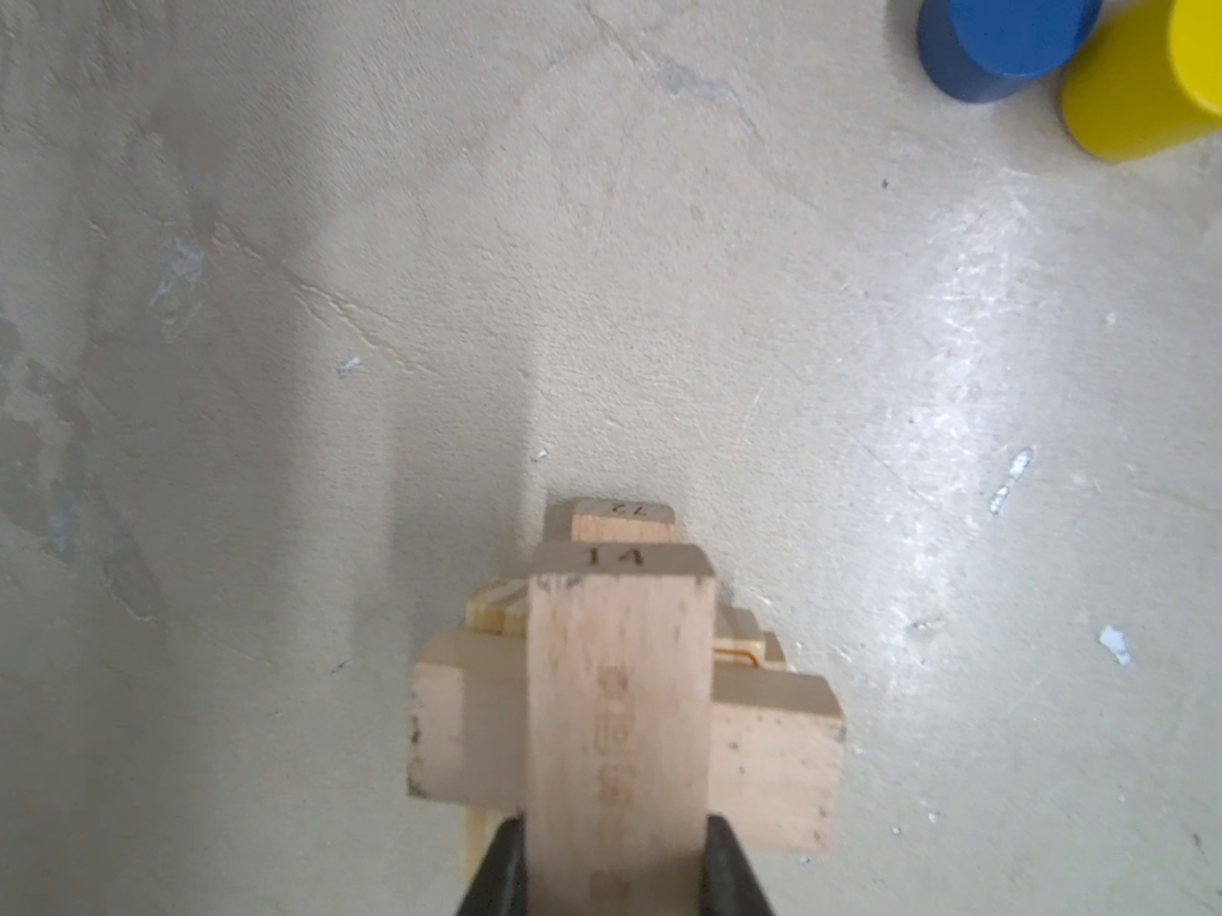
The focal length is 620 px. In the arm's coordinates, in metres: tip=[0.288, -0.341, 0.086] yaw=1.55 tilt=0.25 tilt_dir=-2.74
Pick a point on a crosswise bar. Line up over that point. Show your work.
Crosswise bar: at (771, 745)
Spot straight below the gripper: (609, 795)
Error right in the image ~ 0.026 m
Error up in the image ~ -0.001 m
Image right, in the arm's axes = (cos(yaw), sin(yaw)) = (cos(1.55), sin(1.55)) = (0.021, 1.000)
Image up, in the arm's axes = (-sin(yaw), cos(yaw)) = (-1.000, 0.021)
Move = error right * image right + error up * image up = 0.026 * (0.021, 1.000) + (-0.001) * (-1.000, 0.021) = (0.002, 0.026) m
Goal = tip + move = (0.288, -0.341) + (0.002, 0.026) = (0.290, -0.315) m
Distance to move = sqrt(0.002**2 + 0.026**2) = 0.026 m
Lined up before the move (within 0.02 m)? 0.026 >= 0.02, so no
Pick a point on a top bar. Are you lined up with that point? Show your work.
Top bar: at (618, 717)
Spot straight below the gripper: (609, 795)
Error right in the image ~ 0.003 m
Error up in the image ~ 0.018 m
Image right, in the arm's axes = (cos(yaw), sin(yaw)) = (cos(1.55), sin(1.55)) = (0.021, 1.000)
Image up, in the arm's axes = (-sin(yaw), cos(yaw)) = (-1.000, 0.021)
Move = error right * image right + error up * image up = 0.003 * (0.021, 1.000) + 0.018 * (-1.000, 0.021) = (-0.018, 0.003) m
Goal = tip + move = (0.288, -0.341) + (-0.018, 0.003) = (0.270, -0.338) m
Distance to move = sqrt((-0.018)**2 + 0.003**2) = 0.018 m
Lined up (within 0.02 m)? 0.018 < 0.02, so yes
